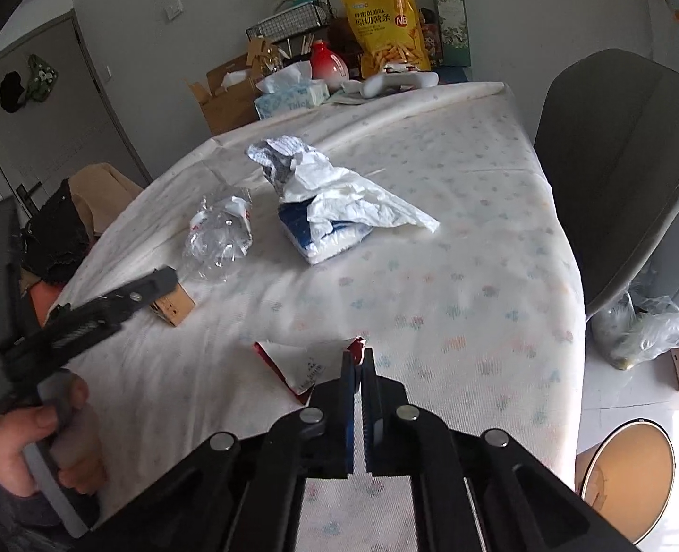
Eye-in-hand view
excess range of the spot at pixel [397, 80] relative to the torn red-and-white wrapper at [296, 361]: 11.5 inches
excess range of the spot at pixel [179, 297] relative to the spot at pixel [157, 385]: 1.1 inches
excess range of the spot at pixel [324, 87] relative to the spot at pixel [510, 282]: 14.8 inches
